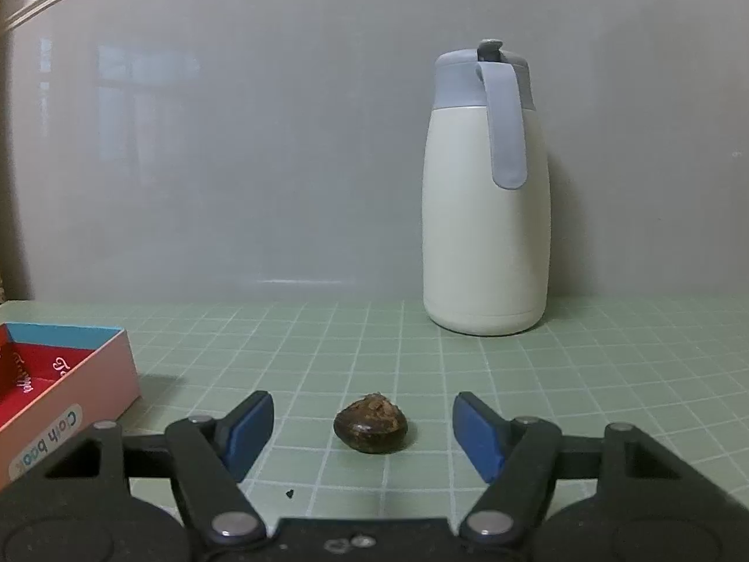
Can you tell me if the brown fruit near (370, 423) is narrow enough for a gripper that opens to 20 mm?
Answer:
Nope
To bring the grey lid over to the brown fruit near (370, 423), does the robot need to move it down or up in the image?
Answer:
Down
